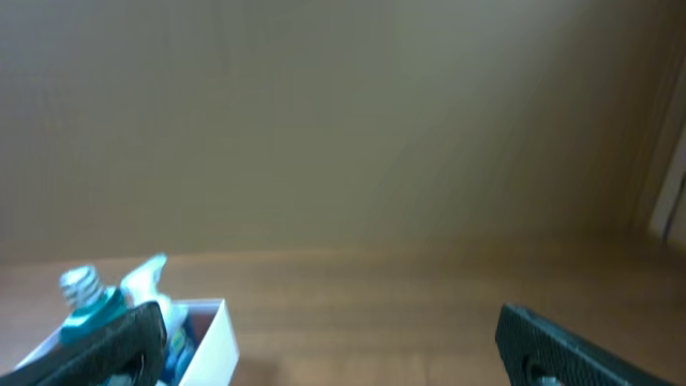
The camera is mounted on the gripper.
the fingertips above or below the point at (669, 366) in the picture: above
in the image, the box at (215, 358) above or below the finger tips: below
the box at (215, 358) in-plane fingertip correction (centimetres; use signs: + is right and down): -14.1, 26.1
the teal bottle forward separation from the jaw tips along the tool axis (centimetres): 21.3
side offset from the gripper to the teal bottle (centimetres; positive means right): -26.1
